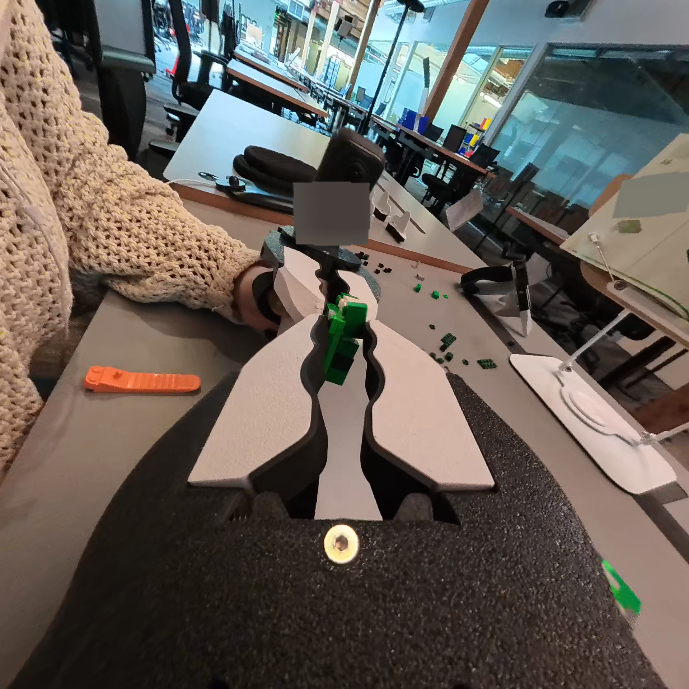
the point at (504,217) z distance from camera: 4860 millimeters
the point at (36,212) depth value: 174 millimeters
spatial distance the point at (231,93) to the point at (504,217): 4411 millimeters
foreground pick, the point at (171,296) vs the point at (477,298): The point at (171,296)
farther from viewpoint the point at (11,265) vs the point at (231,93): The point at (231,93)
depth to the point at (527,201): 4471 millimeters
